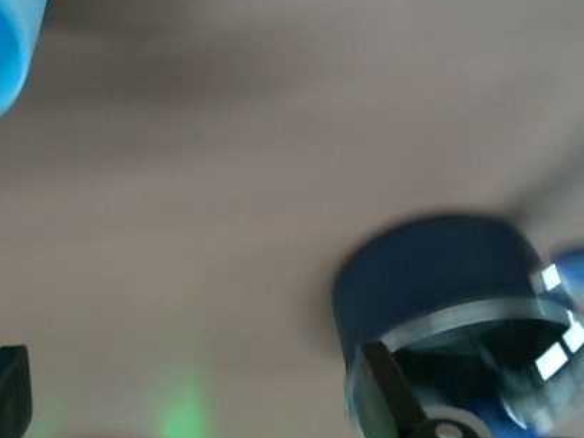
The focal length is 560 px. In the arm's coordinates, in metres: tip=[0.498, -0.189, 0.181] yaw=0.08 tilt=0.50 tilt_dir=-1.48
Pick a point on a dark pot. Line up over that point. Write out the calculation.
Dark pot: pixel (458, 303)
Where the gripper would land: (205, 61)
Offset right in the image ≈ 0.149 m
Offset up in the image ≈ -0.126 m
Image right, in the arm's axes = (cos(yaw), sin(yaw)) = (cos(0.08), sin(0.08)) = (0.997, 0.080)
Image up, in the arm's axes = (-sin(yaw), cos(yaw)) = (-0.080, 0.997)
Move = offset right × image right + offset up × image up = 0.149 × (0.997, 0.080) + (-0.126) × (-0.080, 0.997) = (0.159, -0.114) m
Target = tip + move = (0.498, -0.189) + (0.159, -0.114) = (0.657, -0.303) m
Distance to move = √(0.159² + (-0.114)²) = 0.196 m
Lined up before the move (within 0.02 m)? 0.196 ≥ 0.02, so no
